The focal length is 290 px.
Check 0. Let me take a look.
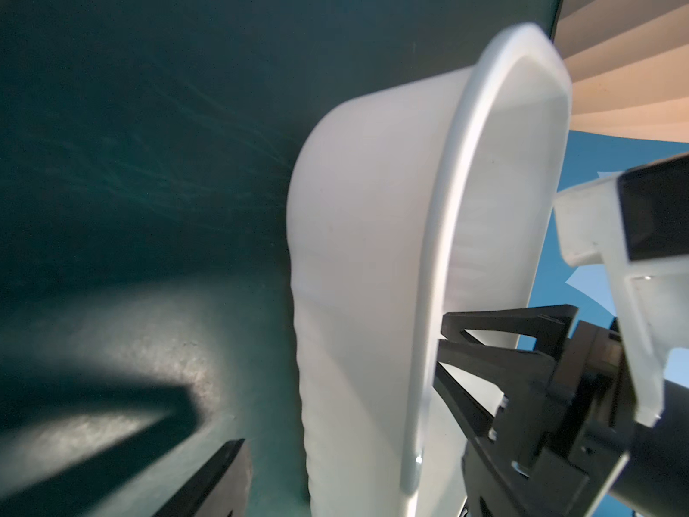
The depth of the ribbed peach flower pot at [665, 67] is 24.7 cm.
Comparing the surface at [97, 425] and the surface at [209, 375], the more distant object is the surface at [209, 375].
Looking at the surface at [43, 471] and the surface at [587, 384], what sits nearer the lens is the surface at [43, 471].
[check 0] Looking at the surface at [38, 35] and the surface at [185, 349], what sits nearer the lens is the surface at [38, 35].
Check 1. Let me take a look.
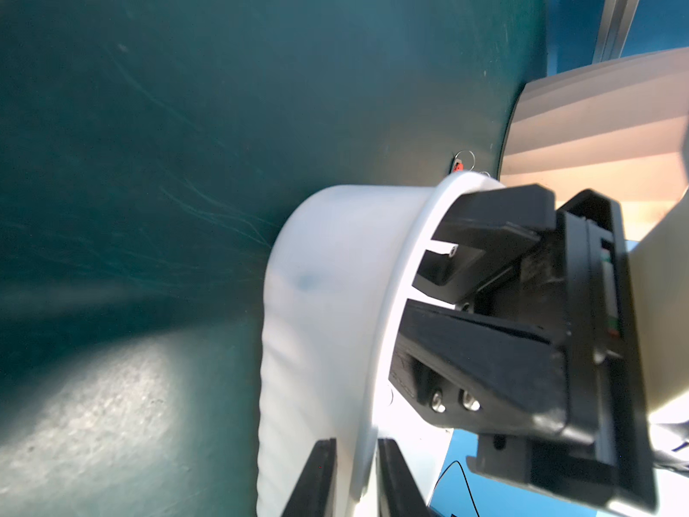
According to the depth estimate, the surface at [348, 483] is 8.0 cm from the camera.
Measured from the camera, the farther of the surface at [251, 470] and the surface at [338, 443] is the surface at [251, 470].
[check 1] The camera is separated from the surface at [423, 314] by 9.8 cm.
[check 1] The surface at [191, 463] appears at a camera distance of 11.3 cm.
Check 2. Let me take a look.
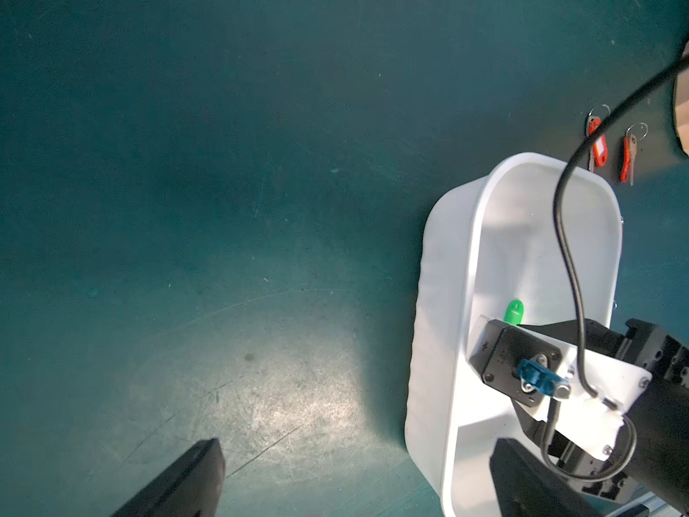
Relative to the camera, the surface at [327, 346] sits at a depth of 20.3 cm.
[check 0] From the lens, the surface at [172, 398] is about 9.1 cm away.
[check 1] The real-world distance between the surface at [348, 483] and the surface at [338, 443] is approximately 1.0 cm.
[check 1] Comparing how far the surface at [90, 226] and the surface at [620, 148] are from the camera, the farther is the surface at [620, 148].
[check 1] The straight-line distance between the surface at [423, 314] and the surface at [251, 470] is 11.9 cm.
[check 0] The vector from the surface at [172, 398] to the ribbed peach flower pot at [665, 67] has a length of 41.8 cm.
